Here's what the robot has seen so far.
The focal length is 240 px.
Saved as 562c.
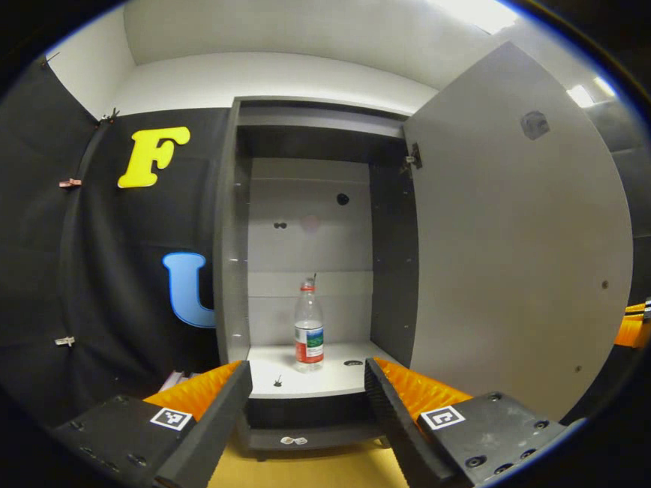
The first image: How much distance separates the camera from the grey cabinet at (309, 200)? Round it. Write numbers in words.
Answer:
sixty-nine centimetres
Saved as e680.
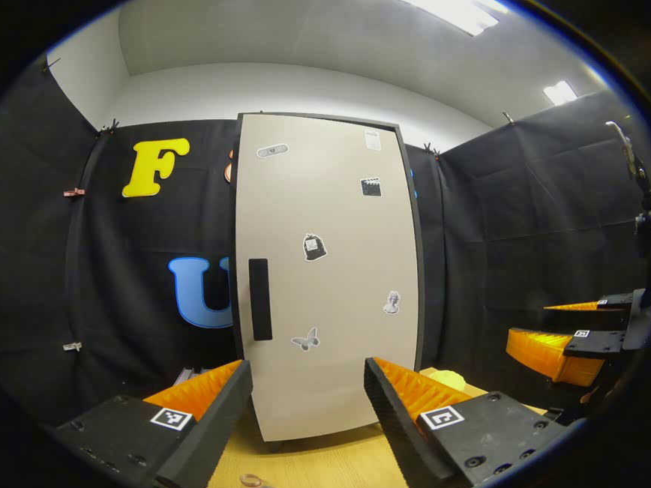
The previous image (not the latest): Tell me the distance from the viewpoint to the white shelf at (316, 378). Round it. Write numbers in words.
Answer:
forty-two centimetres
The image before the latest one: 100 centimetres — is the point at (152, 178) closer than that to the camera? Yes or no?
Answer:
yes
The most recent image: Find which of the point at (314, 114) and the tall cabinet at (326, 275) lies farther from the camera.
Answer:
the point at (314, 114)
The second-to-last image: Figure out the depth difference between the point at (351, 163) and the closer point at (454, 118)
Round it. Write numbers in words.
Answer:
forty-two centimetres
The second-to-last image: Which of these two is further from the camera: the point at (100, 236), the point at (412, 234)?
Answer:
the point at (100, 236)
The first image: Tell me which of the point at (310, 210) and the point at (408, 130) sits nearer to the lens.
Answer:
the point at (408, 130)
